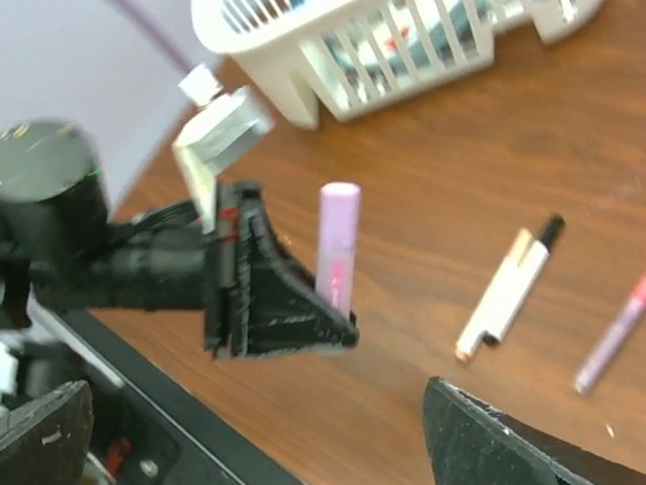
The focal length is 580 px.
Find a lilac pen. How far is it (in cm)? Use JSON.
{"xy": [340, 198], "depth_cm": 34.1}
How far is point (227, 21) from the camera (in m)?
0.643
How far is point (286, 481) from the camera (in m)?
0.509
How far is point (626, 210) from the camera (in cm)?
45.3
